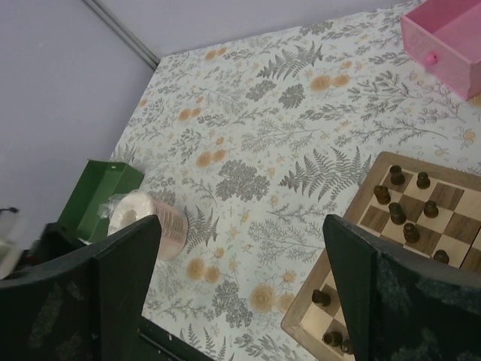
Operator: To withdraw sideways from the dark pawn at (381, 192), should the gripper move to the left or to the right?
Robot: left
Operator: Judging by the camera view, is the board at (453, 232) within 60 cm of the gripper's fingertips, straight-line? Write 1 for yes and 0 for no.
Robot: 1
